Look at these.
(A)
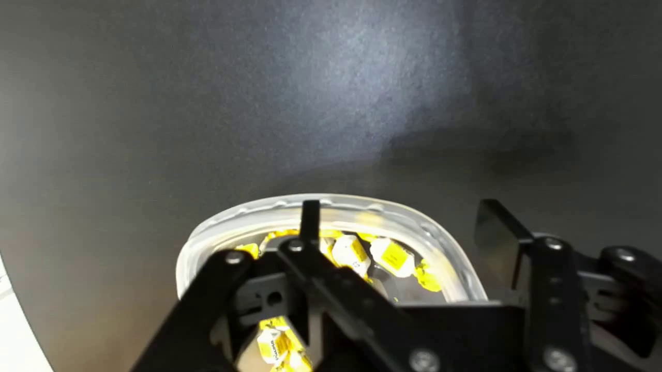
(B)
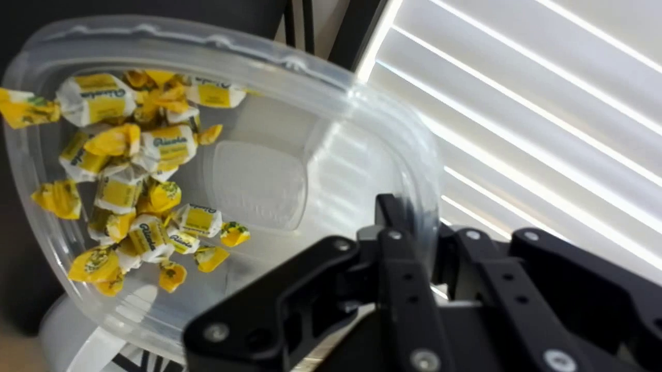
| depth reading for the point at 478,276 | 0.10 m |
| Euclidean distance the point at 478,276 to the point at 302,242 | 0.14 m |
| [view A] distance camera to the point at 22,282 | 0.44 m |
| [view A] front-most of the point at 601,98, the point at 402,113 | the point at 601,98 |
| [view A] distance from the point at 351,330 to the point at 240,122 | 0.18 m |
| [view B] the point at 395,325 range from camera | 0.08 m |
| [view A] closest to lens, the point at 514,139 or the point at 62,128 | the point at 514,139 |
